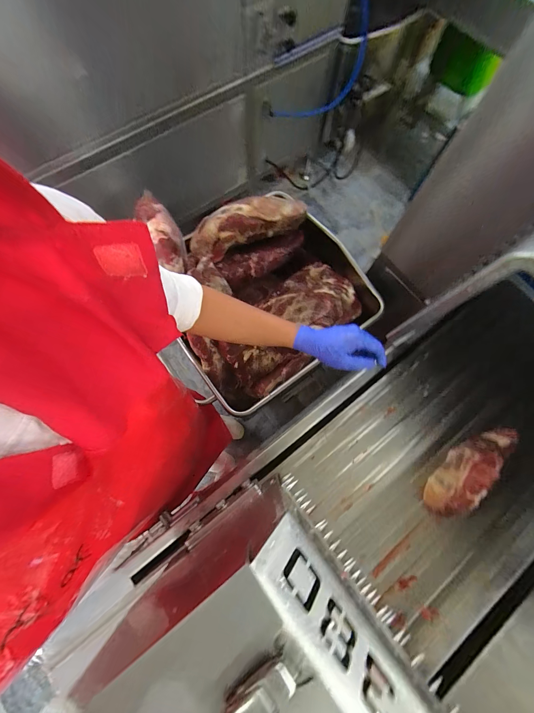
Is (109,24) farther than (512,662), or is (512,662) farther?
(109,24)

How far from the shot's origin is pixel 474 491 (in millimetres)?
464

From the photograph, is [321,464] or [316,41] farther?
[316,41]

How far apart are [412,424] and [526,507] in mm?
242

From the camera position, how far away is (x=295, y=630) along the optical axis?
0.224 metres

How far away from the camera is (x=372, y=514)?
511mm

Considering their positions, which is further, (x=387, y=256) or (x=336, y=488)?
(x=387, y=256)

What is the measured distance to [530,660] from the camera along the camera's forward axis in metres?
0.350

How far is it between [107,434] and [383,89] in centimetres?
162.6

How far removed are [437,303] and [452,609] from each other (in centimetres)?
53.0

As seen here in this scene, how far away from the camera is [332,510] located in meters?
0.510

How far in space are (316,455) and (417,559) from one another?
251mm

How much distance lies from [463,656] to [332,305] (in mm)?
795

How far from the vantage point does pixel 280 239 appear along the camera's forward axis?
889 mm

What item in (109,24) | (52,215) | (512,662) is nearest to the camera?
(52,215)

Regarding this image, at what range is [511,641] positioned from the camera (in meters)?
0.375

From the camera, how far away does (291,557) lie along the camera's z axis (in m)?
0.259

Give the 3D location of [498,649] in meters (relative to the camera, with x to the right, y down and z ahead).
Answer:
(0.327, 0.413, 0.376)

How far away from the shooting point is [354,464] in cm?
53.0

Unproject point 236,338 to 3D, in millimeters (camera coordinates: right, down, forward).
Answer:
(-56, -33, 485)

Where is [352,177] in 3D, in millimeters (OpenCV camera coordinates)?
(477, -999, 1485)

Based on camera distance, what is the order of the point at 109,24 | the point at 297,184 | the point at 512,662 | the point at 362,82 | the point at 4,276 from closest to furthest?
the point at 4,276, the point at 512,662, the point at 109,24, the point at 362,82, the point at 297,184

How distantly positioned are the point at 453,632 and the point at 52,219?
0.745m
